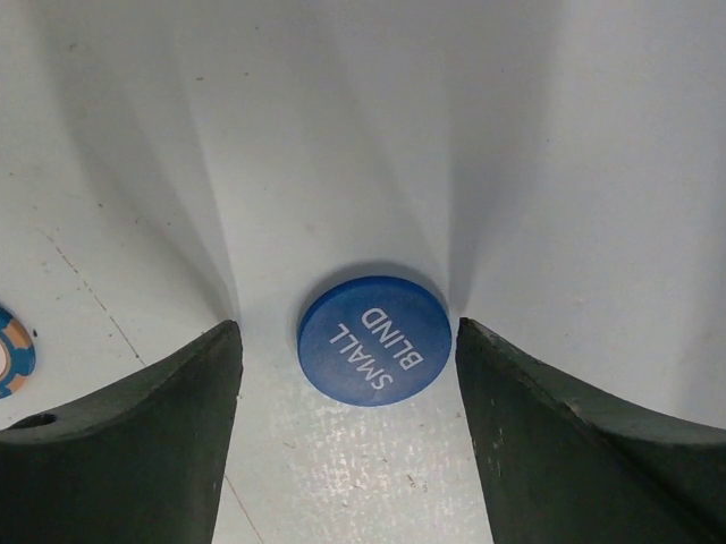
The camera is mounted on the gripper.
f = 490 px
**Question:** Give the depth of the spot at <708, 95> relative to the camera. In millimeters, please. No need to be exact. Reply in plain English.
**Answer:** It's roughly 128 millimetres from the lens.

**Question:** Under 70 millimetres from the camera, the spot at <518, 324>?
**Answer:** no

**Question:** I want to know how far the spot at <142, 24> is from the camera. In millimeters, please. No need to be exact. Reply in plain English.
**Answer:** Looks like 109 millimetres.

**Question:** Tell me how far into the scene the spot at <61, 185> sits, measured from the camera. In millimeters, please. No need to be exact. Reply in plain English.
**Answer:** The camera is 124 millimetres from the spot at <61, 185>.

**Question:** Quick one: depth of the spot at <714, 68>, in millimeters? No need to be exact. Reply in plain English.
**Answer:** It's roughly 125 millimetres from the lens.

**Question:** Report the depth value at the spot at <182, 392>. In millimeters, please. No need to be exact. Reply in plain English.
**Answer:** Roughly 93 millimetres.

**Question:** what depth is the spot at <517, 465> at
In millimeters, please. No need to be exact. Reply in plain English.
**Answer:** Somewhere near 96 millimetres.

